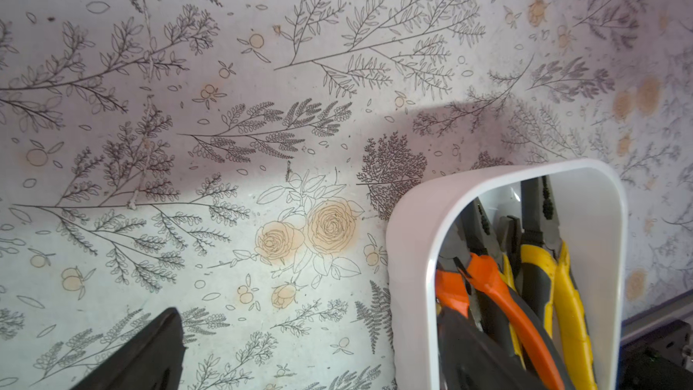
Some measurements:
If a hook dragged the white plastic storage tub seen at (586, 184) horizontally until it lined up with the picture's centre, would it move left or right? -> left
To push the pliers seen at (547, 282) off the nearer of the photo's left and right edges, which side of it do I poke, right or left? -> left
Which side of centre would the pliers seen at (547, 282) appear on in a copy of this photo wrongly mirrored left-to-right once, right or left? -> left
